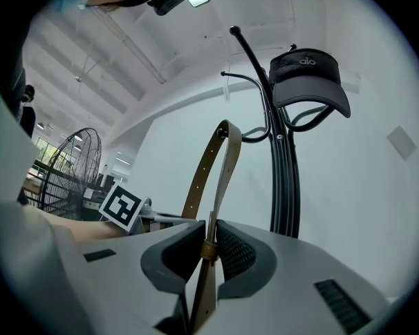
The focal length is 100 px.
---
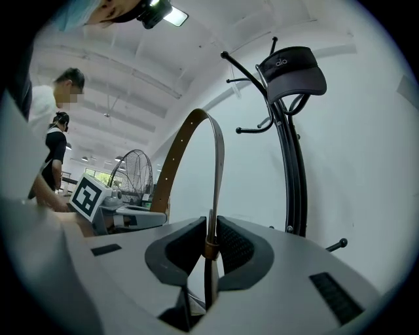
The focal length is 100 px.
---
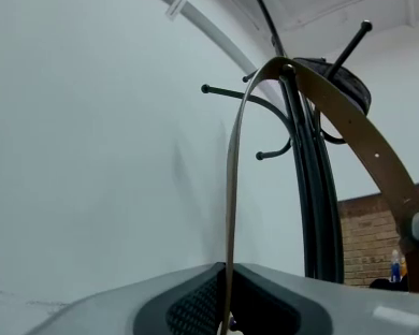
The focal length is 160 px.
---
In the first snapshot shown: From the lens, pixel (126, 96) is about 232.0 cm away.
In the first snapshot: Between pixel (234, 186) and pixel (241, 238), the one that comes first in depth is pixel (241, 238).
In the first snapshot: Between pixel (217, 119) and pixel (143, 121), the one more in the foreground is pixel (217, 119).
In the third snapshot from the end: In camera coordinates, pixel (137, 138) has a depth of 179.4 cm.
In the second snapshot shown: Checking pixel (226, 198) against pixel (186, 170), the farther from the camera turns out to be pixel (186, 170).
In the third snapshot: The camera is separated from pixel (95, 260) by 22.4 cm.
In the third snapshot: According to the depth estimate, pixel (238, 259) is 43.8 cm from the camera.
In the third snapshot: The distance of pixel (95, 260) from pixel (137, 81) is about 41.4 cm.
